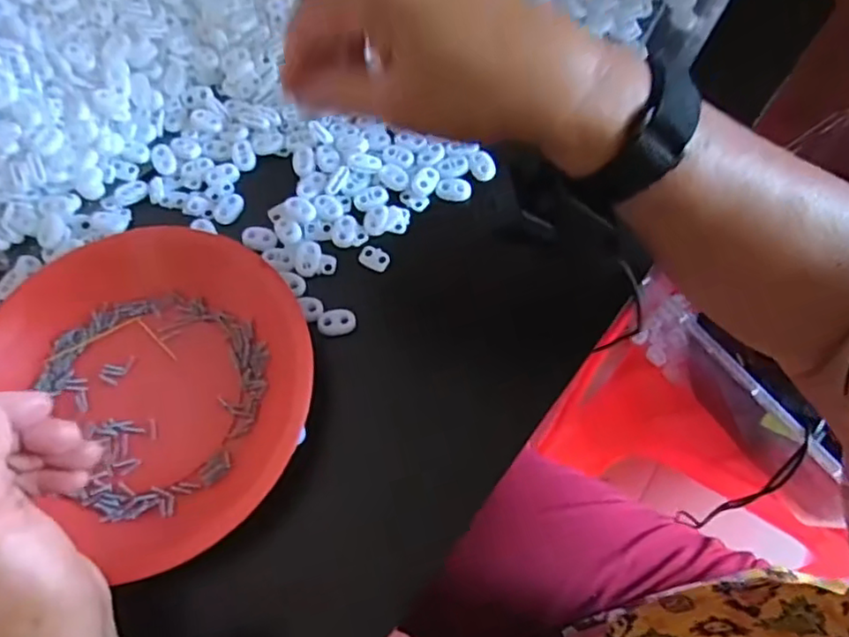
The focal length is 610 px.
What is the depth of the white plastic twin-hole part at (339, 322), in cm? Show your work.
Edges: (316, 322), (356, 322)
Real span: about 2.4 cm
Span in pixels = 356 - 316 = 40 px
Depth = focal length * real span / span in pixels = 610 * 2.4 / 40 = 36.6 cm
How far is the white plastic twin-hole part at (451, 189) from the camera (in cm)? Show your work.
Edges: (435, 190), (472, 190)
Real span: about 2.4 cm
Span in pixels = 472 - 435 = 37 px
Depth = focal length * real span / span in pixels = 610 * 2.4 / 37 = 39.6 cm
